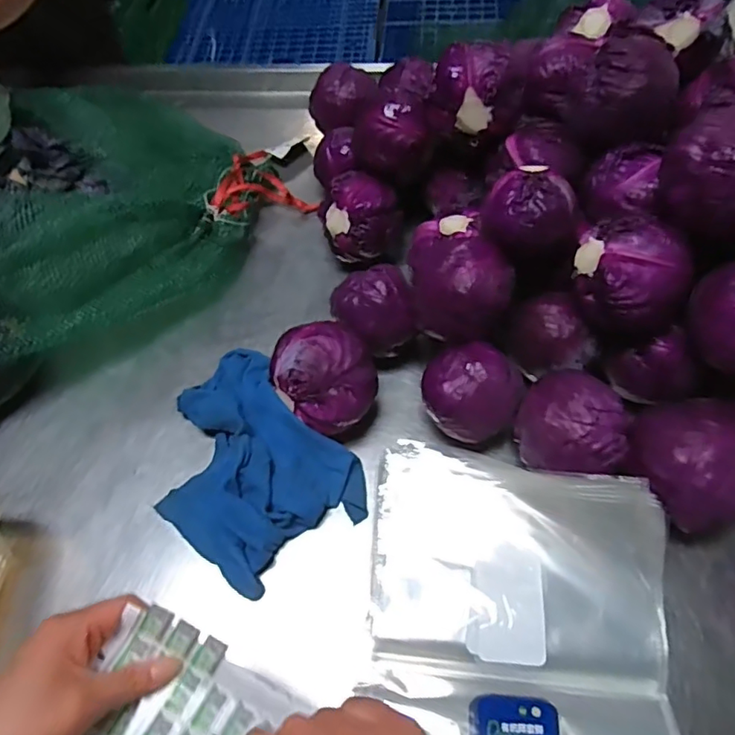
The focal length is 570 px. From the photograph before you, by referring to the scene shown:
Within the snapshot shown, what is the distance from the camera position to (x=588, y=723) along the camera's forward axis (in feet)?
1.607

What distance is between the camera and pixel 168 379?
0.729 meters

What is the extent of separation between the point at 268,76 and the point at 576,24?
59.5 centimetres

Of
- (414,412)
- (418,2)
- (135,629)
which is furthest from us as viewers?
(418,2)

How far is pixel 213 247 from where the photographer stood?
77.0 cm

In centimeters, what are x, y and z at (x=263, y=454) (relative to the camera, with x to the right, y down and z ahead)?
(-11.2, 9.3, 61.0)

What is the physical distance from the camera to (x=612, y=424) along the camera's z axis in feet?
1.759

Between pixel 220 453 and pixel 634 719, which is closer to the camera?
pixel 634 719

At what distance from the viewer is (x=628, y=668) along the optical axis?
51.1 centimetres

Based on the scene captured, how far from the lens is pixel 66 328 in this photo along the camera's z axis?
70.4cm

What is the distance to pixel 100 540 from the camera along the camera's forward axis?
61.9 centimetres

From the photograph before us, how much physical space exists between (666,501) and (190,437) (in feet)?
1.703

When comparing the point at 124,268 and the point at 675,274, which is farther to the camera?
the point at 124,268

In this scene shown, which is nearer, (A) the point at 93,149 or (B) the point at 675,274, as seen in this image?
(B) the point at 675,274

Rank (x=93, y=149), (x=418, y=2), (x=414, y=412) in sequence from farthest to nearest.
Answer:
1. (x=418, y=2)
2. (x=93, y=149)
3. (x=414, y=412)

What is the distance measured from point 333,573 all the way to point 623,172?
20.84 inches

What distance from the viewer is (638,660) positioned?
512 mm

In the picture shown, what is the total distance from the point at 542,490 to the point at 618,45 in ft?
1.542

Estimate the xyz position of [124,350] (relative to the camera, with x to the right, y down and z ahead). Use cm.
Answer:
(-32.1, -2.2, 74.9)

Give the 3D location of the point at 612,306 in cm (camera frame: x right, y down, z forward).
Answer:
(23.9, -5.9, 55.3)

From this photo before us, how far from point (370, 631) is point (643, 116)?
23.83 inches

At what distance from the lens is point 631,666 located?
0.512m

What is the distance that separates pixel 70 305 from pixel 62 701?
535mm
